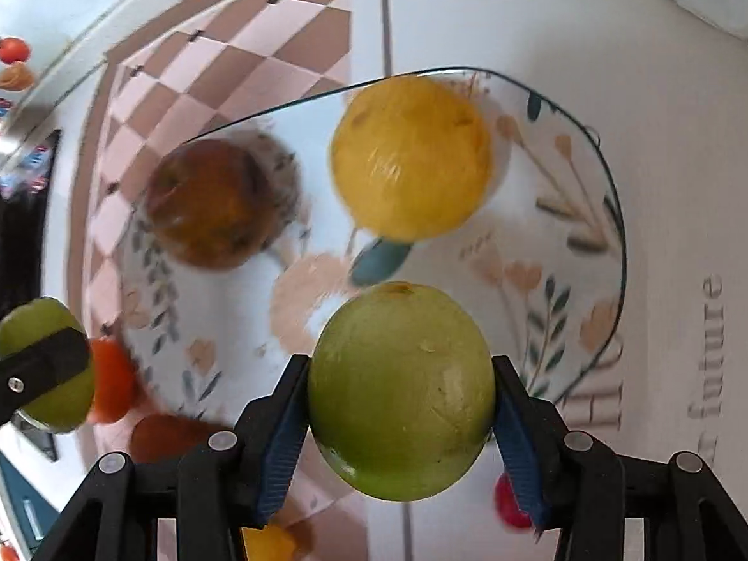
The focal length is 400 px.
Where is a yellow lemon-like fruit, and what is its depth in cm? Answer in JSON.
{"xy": [410, 147], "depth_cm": 12.0}
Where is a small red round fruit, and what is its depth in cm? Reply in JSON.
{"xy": [502, 501], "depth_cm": 14.1}
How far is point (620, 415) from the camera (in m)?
0.148
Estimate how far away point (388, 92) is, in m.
0.123
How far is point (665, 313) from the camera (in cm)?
14.6
